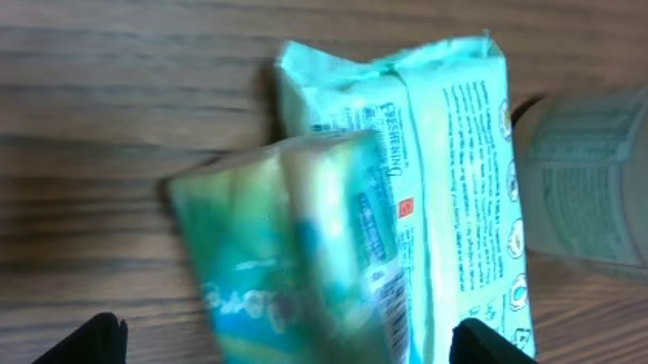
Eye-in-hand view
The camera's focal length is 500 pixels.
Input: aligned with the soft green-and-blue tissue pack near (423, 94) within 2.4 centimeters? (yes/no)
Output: no
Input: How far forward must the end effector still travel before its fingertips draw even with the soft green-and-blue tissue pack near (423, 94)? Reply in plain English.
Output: Looking down the gripper's axis, the fingertips are behind the soft green-and-blue tissue pack near (423, 94) by 2.3 inches.
